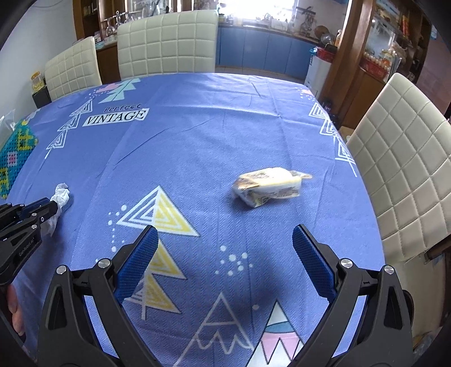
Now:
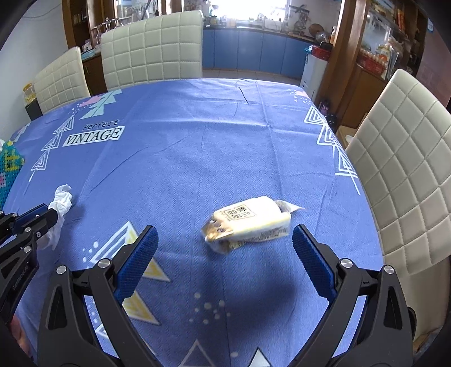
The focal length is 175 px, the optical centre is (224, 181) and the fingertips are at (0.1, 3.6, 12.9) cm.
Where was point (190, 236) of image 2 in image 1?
[216, 197]
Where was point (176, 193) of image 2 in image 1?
[203, 163]
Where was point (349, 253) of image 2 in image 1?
[348, 221]
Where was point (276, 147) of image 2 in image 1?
[286, 133]
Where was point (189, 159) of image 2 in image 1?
[213, 138]
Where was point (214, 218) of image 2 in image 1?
[241, 178]
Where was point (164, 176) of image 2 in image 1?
[191, 150]
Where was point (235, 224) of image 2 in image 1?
[259, 181]
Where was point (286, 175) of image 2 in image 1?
[294, 155]
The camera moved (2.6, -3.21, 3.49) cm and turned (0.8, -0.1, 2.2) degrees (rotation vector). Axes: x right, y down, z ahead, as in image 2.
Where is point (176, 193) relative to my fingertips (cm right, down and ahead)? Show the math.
Same point in image 1: (203, 163)
Lens distortion: small
With the camera's turn undone = (203, 163) rotated by (-0.8, 0.1, -2.2) degrees = (203, 166)
Shift in x = 203 - 176 = 27 px
Pixels from centre = 203 - 224 = -21 px
Depth = (focal length * move right - pixels from centre * move ahead) / shift = (175 * 2.6 - (-21) * 3.49) / 27 = (455 - (-73.29)) / 27 = 528.29 / 27 = 19.6 cm
Right of the camera: about -5.6 cm
Down from the camera: about 1.4 cm
Offset = (right, down, depth) - fingertips = (-5.6, 1.4, 19.6) - (0.1, 3.6, 12.9) = (-5.7, -2.2, 6.7) cm
Between the fingers? no
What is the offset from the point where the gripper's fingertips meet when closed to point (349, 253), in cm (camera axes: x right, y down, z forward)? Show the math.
Same point in image 1: (348, 221)
Lens distortion: too large to triangulate
Estimated depth: about 14.8 cm
Right of the camera: about 14.1 cm
Down from the camera: about 8.2 cm
Offset = (right, down, depth) - fingertips = (14.1, 8.2, 14.8) - (0.1, 3.6, 12.9) = (14.0, 4.6, 1.9) cm
Between the fingers? no
